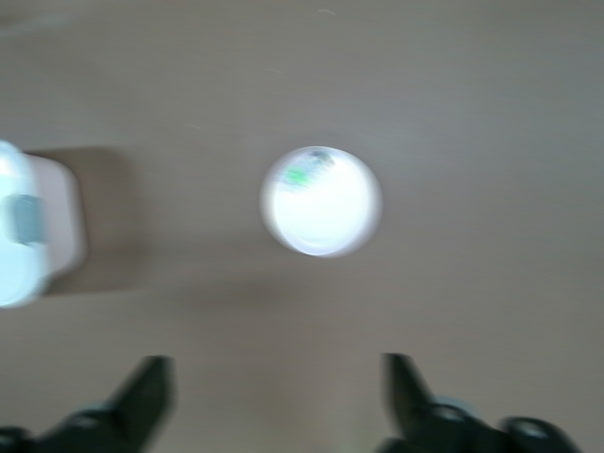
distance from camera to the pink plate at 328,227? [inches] 25.3
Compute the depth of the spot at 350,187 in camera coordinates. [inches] 25.0
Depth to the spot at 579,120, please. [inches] 24.3
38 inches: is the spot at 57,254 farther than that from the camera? No
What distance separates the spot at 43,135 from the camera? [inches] 25.0
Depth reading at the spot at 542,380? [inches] 26.4
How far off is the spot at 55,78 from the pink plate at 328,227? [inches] 21.0
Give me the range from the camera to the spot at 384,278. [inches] 25.8
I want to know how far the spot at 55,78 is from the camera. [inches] 24.6
